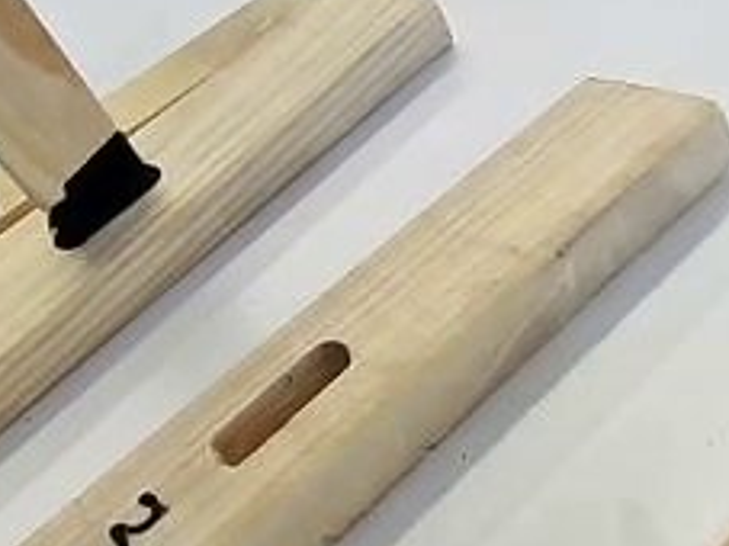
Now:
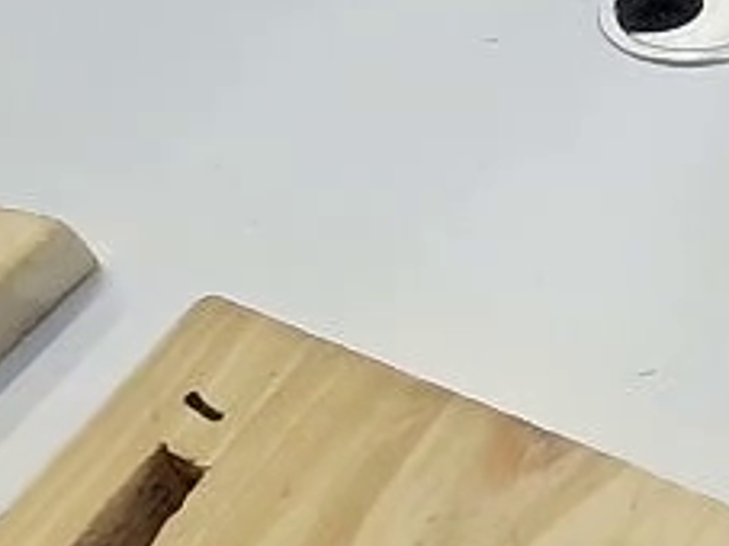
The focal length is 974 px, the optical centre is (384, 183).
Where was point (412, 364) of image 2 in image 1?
out of view
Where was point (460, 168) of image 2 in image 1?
out of view
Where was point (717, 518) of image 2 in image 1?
out of view
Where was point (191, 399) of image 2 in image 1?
out of view
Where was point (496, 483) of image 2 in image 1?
out of view
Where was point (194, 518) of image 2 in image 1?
out of view
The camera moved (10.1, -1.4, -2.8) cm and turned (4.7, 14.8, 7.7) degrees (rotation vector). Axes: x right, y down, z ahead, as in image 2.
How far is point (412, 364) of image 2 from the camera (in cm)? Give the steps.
In image 1: out of view, so can't triangulate
Estimated depth ≈ 22.0 cm
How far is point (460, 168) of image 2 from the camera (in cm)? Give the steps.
In image 1: out of view, so can't triangulate
Estimated depth ≈ 26.6 cm
